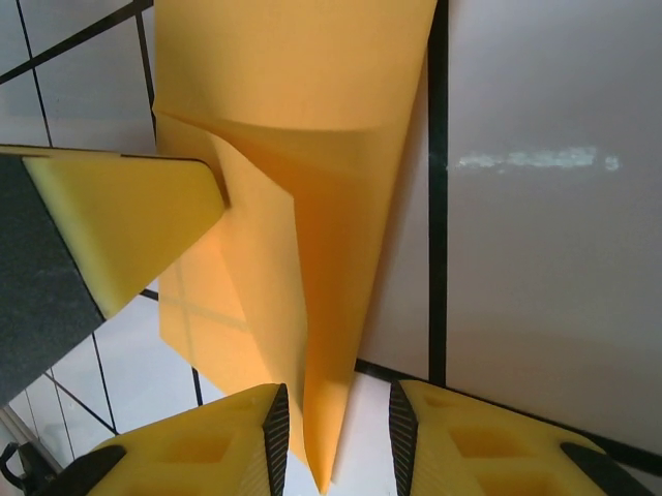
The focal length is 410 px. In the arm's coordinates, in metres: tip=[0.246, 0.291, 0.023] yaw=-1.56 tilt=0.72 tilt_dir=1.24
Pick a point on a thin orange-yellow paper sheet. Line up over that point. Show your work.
Thin orange-yellow paper sheet: at (288, 93)
Where the gripper would land: (369, 380)
Gap right in the image ~ -0.021 m
Gap up in the image ~ 0.069 m
Image right, in the arm's axes = (cos(yaw), sin(yaw)) = (cos(-1.56), sin(-1.56)) = (0.011, -1.000)
Image up, in the arm's axes = (-sin(yaw), cos(yaw)) = (1.000, 0.011)
Move = gap right * image right + gap up * image up = -0.021 * (0.011, -1.000) + 0.069 * (1.000, 0.011) = (0.069, 0.022) m
Goal = tip + move = (0.246, 0.291) + (0.069, 0.022) = (0.315, 0.313) m
Length of the move = sqrt(0.069**2 + 0.022**2) = 0.072 m
Lined up before moving (within 0.02 m)? 0.072 >= 0.02, so no
